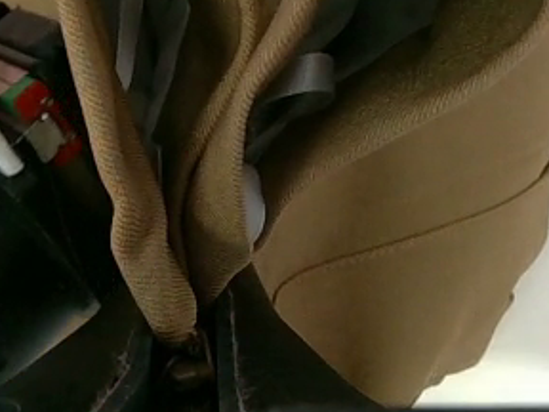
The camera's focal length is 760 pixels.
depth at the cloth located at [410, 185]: 23.8 centimetres
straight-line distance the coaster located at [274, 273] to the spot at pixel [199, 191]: coaster not visible
